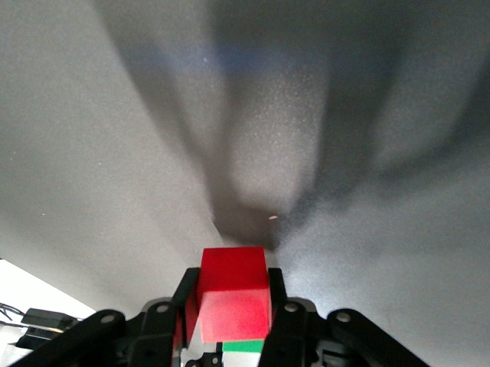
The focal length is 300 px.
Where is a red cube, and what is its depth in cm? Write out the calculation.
Position in the image: (233, 292)
Endpoints: (230, 248), (236, 340)
Apparent size = √((236 - 230)² + (340 - 248)²) = 92 px
Real size ≈ 4.6 cm
Depth = focal length × real size / apparent size = 300 × 4.6 / 92 = 15.0 cm
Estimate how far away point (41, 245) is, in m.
0.266
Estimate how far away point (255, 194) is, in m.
0.143
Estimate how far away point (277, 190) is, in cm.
13.7
